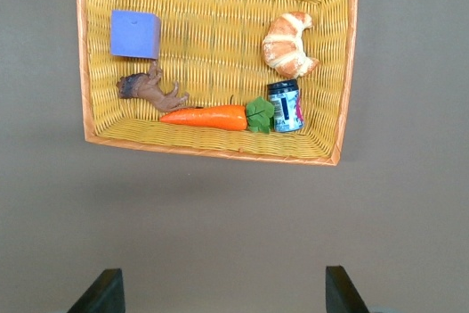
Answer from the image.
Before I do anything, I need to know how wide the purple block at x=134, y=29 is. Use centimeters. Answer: roughly 6.6 cm
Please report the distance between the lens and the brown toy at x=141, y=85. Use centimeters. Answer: roughly 53.2 cm
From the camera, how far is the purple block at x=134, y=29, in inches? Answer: roughly 19.1 in
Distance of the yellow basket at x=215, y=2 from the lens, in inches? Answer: roughly 21.1 in
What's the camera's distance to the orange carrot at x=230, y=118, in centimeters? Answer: roughly 54.1 cm
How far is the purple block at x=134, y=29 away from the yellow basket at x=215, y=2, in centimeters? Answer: roughly 13.5 cm
